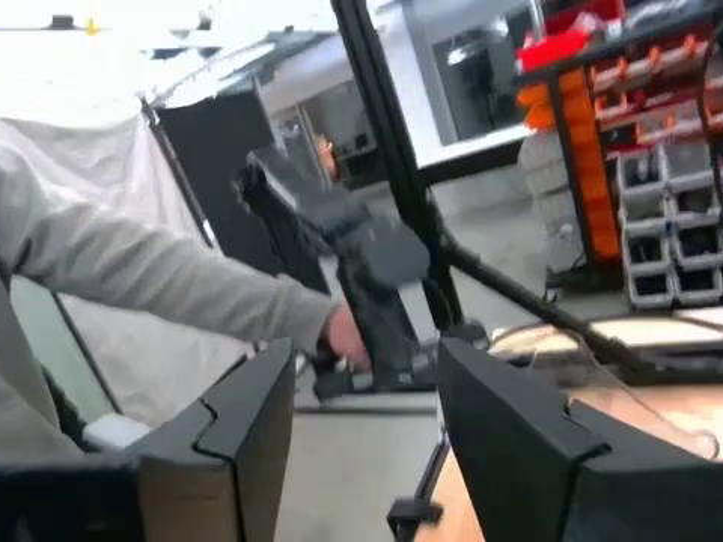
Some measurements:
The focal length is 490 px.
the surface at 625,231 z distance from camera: 2.05 metres
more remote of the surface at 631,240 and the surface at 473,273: the surface at 631,240
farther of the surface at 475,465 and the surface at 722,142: the surface at 722,142
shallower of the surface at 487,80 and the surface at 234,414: the surface at 234,414
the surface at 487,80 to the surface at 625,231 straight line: 2.94 metres
